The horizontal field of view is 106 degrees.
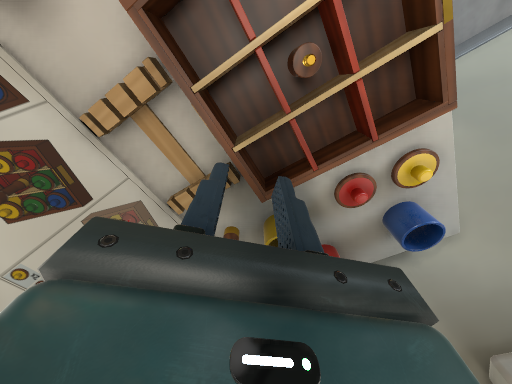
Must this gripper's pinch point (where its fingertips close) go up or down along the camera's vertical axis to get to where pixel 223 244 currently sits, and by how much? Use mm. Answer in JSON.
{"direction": "down", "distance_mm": 26}

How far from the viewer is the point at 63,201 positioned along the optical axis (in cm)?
19.5

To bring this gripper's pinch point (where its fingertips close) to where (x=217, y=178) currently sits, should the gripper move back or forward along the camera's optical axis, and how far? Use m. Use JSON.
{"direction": "back", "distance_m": 0.030}

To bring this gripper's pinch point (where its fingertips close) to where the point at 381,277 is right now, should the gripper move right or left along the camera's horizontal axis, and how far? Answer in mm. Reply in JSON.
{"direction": "right", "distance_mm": 48}

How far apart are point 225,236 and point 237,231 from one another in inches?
0.80

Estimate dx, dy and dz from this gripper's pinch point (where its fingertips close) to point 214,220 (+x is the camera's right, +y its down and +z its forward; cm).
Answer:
(-1.6, 2.2, -6.2)

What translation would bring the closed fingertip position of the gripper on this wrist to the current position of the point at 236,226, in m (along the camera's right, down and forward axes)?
(-0.026, 0.062, 0.146)

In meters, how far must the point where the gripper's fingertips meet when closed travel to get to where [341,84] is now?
0.111

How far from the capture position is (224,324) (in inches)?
1.71

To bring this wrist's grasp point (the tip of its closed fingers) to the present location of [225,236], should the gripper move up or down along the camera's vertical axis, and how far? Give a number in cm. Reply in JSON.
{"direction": "down", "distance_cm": 7.4}

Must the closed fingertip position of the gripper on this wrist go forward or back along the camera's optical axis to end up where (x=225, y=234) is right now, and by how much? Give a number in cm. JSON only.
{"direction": "forward", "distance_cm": 13.5}

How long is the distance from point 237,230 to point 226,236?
0.021 metres

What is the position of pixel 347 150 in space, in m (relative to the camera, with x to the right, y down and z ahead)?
(0.091, -0.041, 0.193)

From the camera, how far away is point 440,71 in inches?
6.21

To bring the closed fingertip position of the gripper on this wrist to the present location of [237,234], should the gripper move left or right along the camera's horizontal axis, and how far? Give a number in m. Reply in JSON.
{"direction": "left", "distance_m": 0.024}

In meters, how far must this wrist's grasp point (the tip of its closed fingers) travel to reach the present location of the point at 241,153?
0.058

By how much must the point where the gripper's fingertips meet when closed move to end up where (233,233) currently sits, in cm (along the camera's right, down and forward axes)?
(-2.9, 7.0, 13.4)

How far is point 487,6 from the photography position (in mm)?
763

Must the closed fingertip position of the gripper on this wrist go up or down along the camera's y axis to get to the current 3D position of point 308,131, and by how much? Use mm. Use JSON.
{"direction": "up", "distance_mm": 58}

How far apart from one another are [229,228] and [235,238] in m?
0.020
